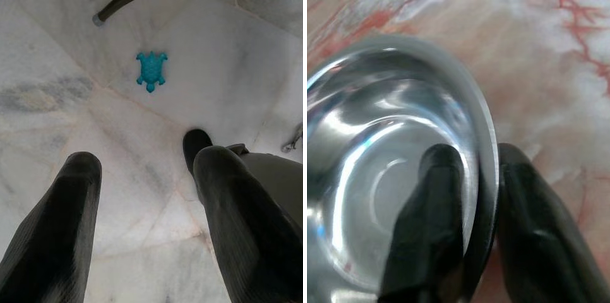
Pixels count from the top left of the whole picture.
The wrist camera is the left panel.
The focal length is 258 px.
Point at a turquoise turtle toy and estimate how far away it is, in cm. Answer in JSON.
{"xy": [150, 69], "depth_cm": 58.9}
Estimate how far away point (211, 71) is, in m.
0.591
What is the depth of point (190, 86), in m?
0.600
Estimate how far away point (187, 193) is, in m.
0.637
